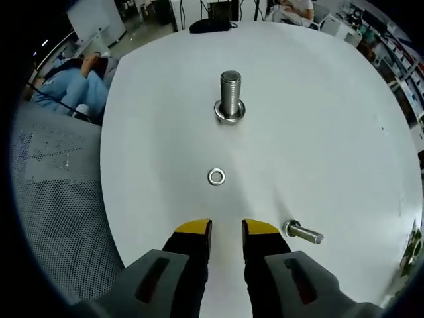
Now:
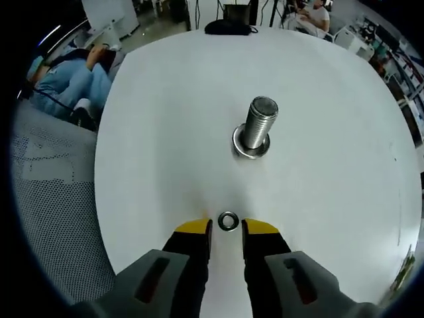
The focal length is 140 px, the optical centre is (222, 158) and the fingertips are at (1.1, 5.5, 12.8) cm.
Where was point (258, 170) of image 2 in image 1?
[238, 133]
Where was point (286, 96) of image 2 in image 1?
[268, 81]
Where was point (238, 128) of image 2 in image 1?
[218, 102]
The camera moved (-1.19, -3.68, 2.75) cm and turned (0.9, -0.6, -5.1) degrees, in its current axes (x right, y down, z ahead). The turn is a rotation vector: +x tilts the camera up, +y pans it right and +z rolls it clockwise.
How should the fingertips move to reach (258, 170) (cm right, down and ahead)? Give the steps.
Match in image 1: (238, 133)
Lens distortion: small
Corrected for the turn = (238, 133) rotated by (-0.9, 0.6, 5.1) degrees = (242, 137)
Disparity in y = 137 - 170 = -33 px
Pixels from centre = 137 - 158 = -21 px
Depth = (focal length × move down - pixels from centre × move ahead) / disparity = (140 × (-3.68) - (-21) × 2.75) / (-33) = (-515.2 - (-57.75)) / (-33) = -457.45 / (-33) = 13.9 cm
Right of the camera = (x - centre x) × depth / focal length = (258 - 222) × 13.9 / 140 = 3.6 cm
Down from the camera = (y - centre y) × depth / focal length = (170 - 158) × 13.9 / 140 = 1.2 cm
From the fingertips = (right, down, depth) - fingertips = (3.6, 1.2, 13.9) - (1.1, 5.5, 12.8) = (2.5, -4.3, 1.1) cm
Between the fingers? no
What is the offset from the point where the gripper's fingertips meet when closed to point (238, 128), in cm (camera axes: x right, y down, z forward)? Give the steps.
Match in image 1: (218, 102)
Lens distortion: too large to triangulate
Depth ≈ 13.4 cm
Right of the camera = (x - centre x) × depth / focal length = (238 - 222) × 13.4 / 140 = 1.5 cm
Down from the camera = (y - centre y) × depth / focal length = (128 - 158) × 13.4 / 140 = -2.9 cm
From the fingertips = (right, down, depth) - fingertips = (1.5, -2.9, 13.4) - (1.1, 5.5, 12.8) = (0.4, -8.4, 0.6) cm
Between the fingers? no
